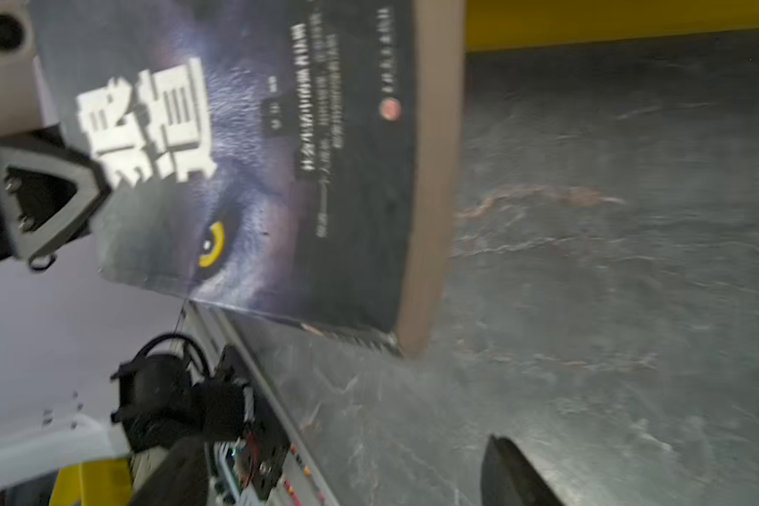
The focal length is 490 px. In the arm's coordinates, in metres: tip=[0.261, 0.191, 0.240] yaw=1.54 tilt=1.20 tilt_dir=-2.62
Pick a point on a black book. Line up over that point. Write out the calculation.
Black book: pixel (254, 50)
Spot straight below the gripper: (752, 448)
Gap right in the picture ≈ -0.040 m
Gap up in the picture ≈ 0.120 m
Picture right, in the arm's axes = (cos(yaw), sin(yaw)) = (cos(1.54), sin(1.54)) = (0.031, 1.000)
Picture up, in the arm's axes = (-sin(yaw), cos(yaw)) = (-1.000, 0.031)
Move = gap right · picture right + gap up · picture up = -0.040 · (0.031, 1.000) + 0.120 · (-1.000, 0.031) = (-0.121, -0.036) m
Goal = tip + move = (0.261, 0.191) + (-0.121, -0.036) = (0.140, 0.155) m
Length of the move = √((-0.121)² + (-0.036)²) = 0.126 m
Lined up before moving (within 0.02 m)? 0.126 ≥ 0.02, so no
